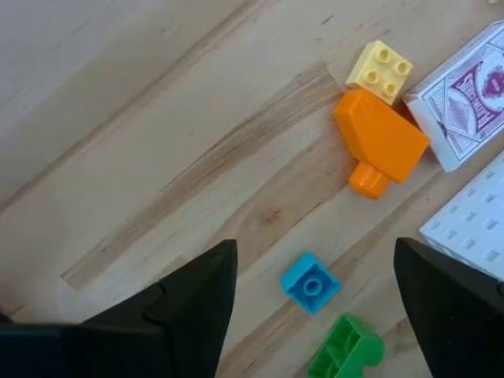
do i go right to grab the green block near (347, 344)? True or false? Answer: true
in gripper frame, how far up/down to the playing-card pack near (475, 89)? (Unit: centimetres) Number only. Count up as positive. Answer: 4.2
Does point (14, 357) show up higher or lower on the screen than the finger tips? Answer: lower
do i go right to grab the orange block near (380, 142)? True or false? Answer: true
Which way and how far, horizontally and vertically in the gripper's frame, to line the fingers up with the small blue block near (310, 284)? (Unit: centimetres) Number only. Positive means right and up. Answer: 0.6, -9.5
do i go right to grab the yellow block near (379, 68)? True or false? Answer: true
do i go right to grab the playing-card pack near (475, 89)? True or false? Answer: true
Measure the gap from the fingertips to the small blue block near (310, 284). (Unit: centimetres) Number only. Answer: 15.2
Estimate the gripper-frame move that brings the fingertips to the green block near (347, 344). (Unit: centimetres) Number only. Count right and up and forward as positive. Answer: 3.6, -15.0, 11.5
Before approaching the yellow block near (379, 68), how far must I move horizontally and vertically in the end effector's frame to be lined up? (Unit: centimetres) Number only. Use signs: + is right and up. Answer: 5.0, 5.6
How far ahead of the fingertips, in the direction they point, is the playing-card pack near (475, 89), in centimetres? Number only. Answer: 16.0
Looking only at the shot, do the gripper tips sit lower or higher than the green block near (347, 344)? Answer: higher
